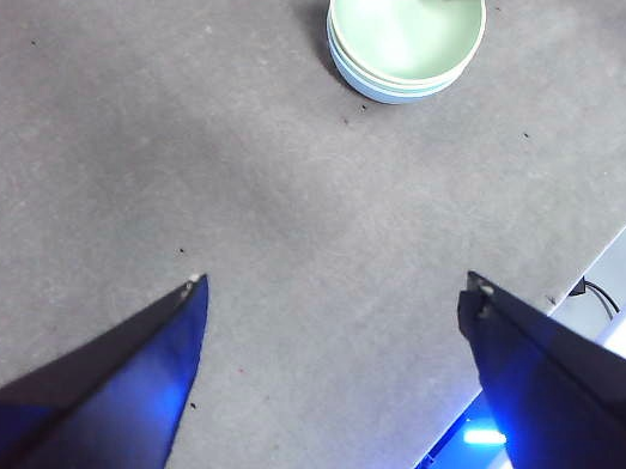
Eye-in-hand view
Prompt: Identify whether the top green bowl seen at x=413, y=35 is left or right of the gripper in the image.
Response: That's right.

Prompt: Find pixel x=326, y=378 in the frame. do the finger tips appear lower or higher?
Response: In the frame, the finger tips appear higher than pixel x=326, y=378.

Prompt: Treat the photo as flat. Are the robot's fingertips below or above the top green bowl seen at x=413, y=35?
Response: In the photo, the robot's fingertips are below the top green bowl seen at x=413, y=35.

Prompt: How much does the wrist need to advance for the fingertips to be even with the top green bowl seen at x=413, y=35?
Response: Roughly 43.5 centimetres.

